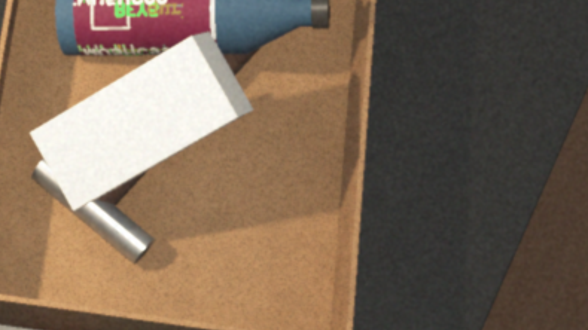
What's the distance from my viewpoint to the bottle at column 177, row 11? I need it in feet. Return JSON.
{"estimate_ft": 4.0}
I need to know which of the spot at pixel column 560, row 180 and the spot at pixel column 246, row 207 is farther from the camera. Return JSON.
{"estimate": "spot at pixel column 560, row 180"}
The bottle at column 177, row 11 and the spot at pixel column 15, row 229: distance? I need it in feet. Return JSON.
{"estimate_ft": 0.7}
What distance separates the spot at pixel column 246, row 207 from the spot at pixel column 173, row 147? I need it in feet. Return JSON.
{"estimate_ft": 0.5}
